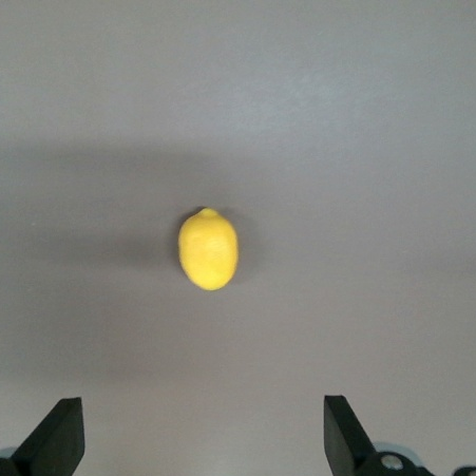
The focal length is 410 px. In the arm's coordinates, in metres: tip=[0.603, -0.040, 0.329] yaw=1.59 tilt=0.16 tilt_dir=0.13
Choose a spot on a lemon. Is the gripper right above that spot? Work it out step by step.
Lemon: at (208, 238)
Where the gripper would land: (212, 240)
Offset right in the picture ≈ -0.004 m
Offset up in the picture ≈ 0.003 m
Picture right, in the arm's axes = (cos(yaw), sin(yaw)) = (cos(1.59), sin(1.59)) = (-0.019, 1.000)
Picture up, in the arm's axes = (-sin(yaw), cos(yaw)) = (-1.000, -0.019)
Move = offset right · picture right + offset up · picture up = -0.004 · (-0.019, 1.000) + 0.003 · (-1.000, -0.019) = (-0.003, -0.004) m
Goal = tip + move = (0.603, -0.040) + (-0.003, -0.004) = (0.600, -0.044) m
Distance to move = √((-0.003)² + (-0.004)²) = 0.005 m
Lined up (within 0.02 m)? 0.005 < 0.02, so yes
